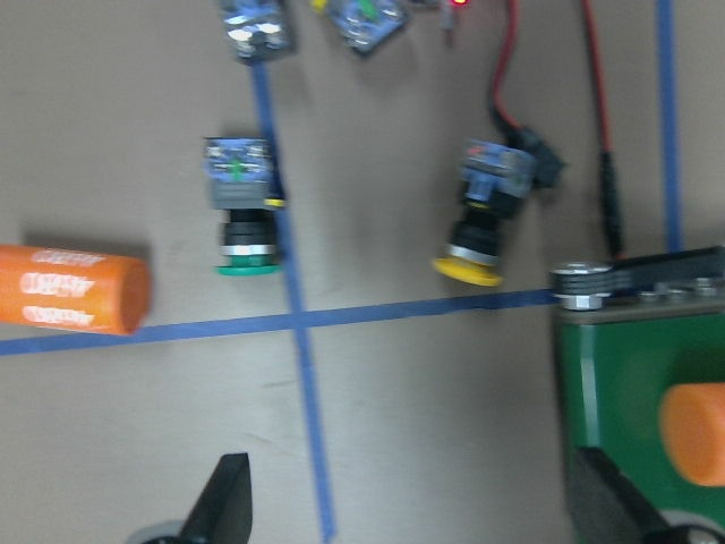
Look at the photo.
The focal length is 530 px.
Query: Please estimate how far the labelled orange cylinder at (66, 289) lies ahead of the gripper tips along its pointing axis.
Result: roughly 12.7 cm
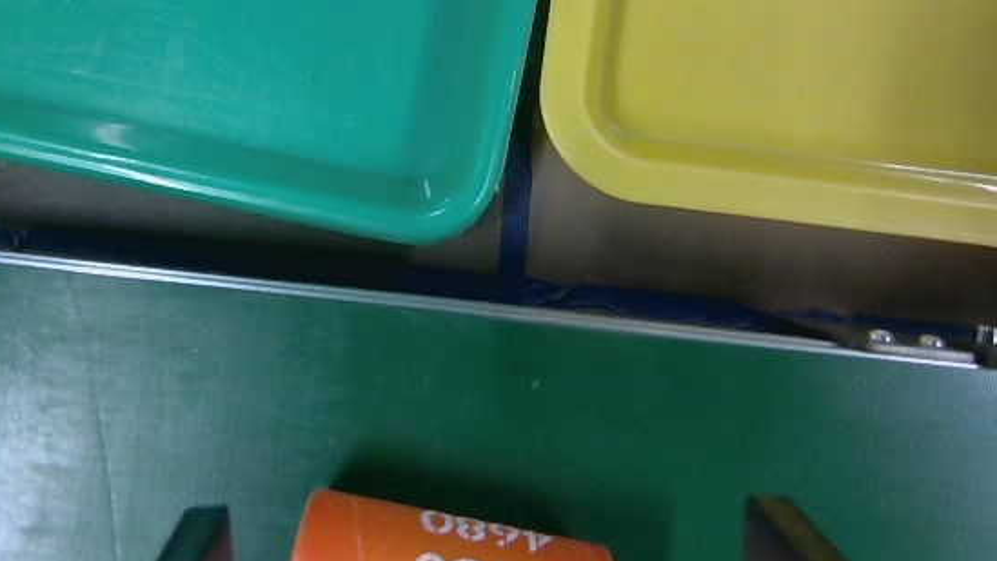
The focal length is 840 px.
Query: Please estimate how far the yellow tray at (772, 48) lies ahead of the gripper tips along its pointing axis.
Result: roughly 14.9 cm
